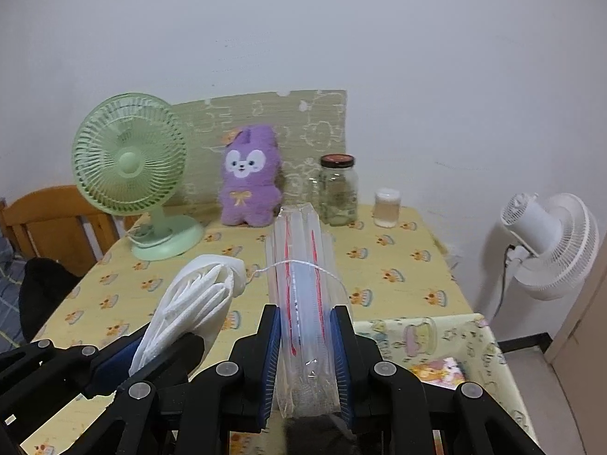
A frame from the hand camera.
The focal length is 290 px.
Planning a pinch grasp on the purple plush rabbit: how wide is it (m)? 0.12 m
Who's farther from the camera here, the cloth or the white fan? The white fan
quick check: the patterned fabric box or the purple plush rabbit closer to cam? The patterned fabric box
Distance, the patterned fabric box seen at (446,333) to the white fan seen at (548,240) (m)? 0.52 m
